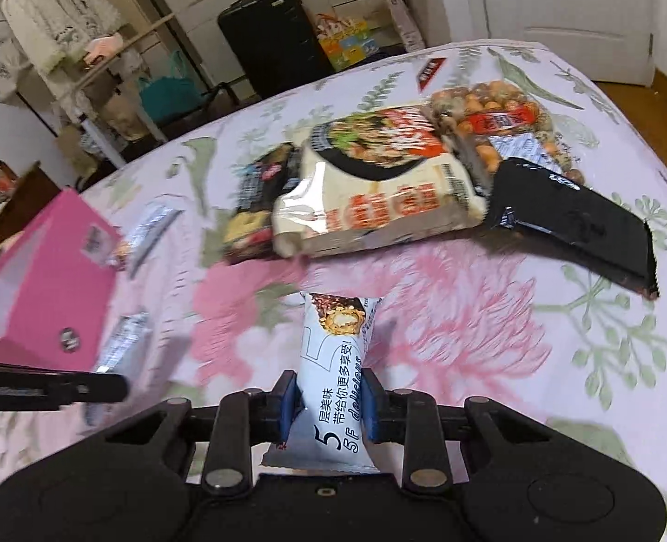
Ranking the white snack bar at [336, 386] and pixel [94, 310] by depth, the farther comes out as pixel [94, 310].
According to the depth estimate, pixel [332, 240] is twenty-three centimetres from the camera.
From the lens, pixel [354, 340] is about fourteen centimetres away.
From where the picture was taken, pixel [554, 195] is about eighteen centimetres away.
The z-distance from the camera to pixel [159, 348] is twenty-six centimetres.
